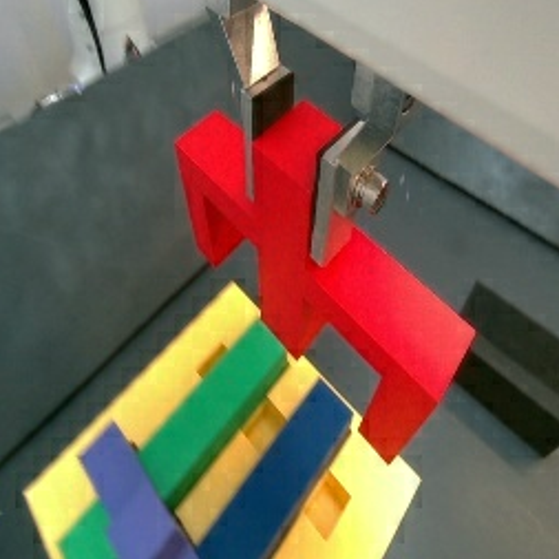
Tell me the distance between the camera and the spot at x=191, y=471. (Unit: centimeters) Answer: As far as I can tell, the spot at x=191, y=471 is 27 cm from the camera.
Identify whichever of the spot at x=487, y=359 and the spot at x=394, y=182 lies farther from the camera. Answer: Comparing how far the spot at x=487, y=359 and the spot at x=394, y=182 are from the camera, the farther is the spot at x=394, y=182.
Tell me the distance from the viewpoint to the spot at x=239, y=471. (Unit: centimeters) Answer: The estimated depth of the spot at x=239, y=471 from the camera is 28 cm.
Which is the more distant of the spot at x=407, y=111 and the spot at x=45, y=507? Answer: Of the spot at x=407, y=111 and the spot at x=45, y=507, the more distant from the viewpoint is the spot at x=45, y=507.
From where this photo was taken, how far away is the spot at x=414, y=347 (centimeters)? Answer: The camera sees the spot at x=414, y=347 at a depth of 13 cm.
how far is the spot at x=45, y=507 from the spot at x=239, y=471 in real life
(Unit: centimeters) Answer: The 3D distance between the spot at x=239, y=471 and the spot at x=45, y=507 comes to 16 cm.
